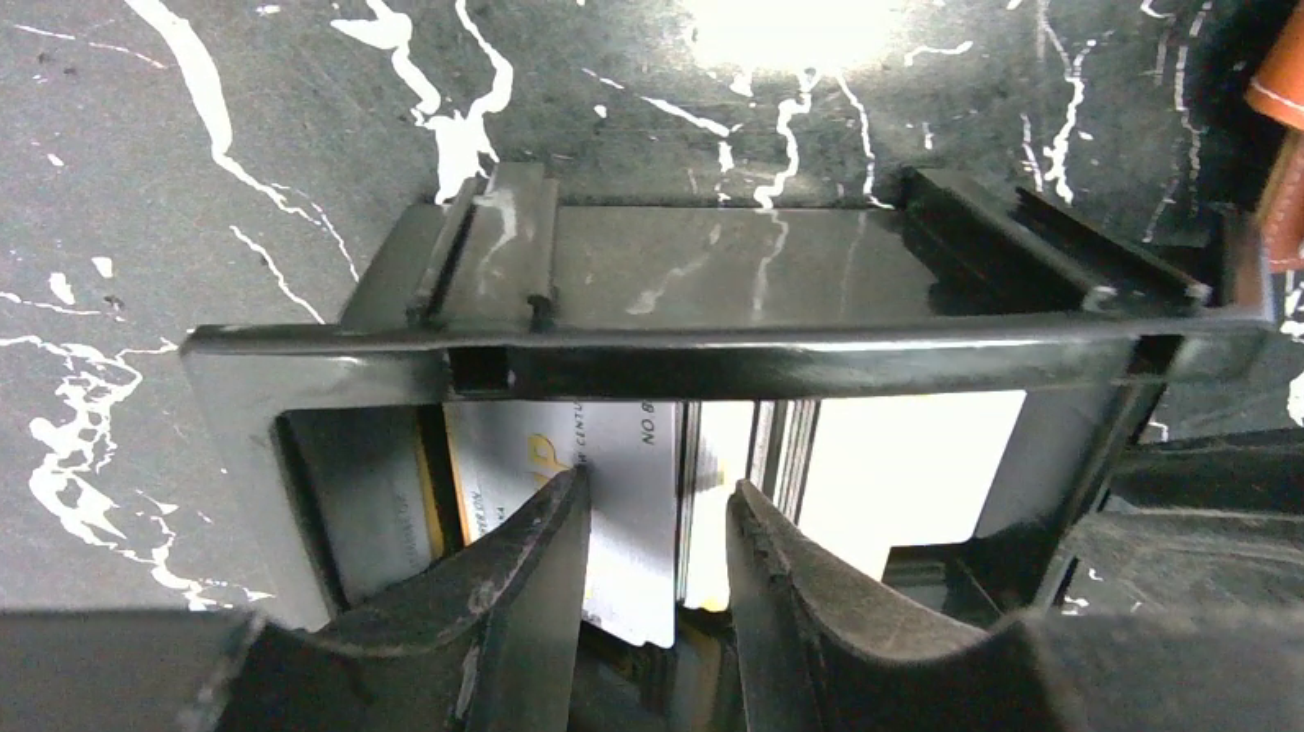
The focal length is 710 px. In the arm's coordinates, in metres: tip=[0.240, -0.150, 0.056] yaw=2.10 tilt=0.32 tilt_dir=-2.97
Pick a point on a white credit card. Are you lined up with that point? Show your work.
White credit card: at (516, 441)
Where the gripper would land: (654, 484)
Error right in the picture ≈ -0.027 m
Error up in the picture ≈ 0.009 m
Picture right, in the arm's axes = (cos(yaw), sin(yaw)) = (cos(2.10), sin(2.10)) = (-0.505, 0.863)
Picture up, in the arm's axes = (-sin(yaw), cos(yaw)) = (-0.863, -0.505)
Move = error right · picture right + error up · picture up = -0.027 · (-0.505, 0.863) + 0.009 · (-0.863, -0.505) = (0.006, -0.028) m
Target = tip + move = (0.240, -0.150) + (0.006, -0.028) = (0.246, -0.178) m
Distance to move = √(0.006² + (-0.028)²) = 0.029 m
Lined up (within 0.02 m)? 0.029 ≥ 0.02, so no
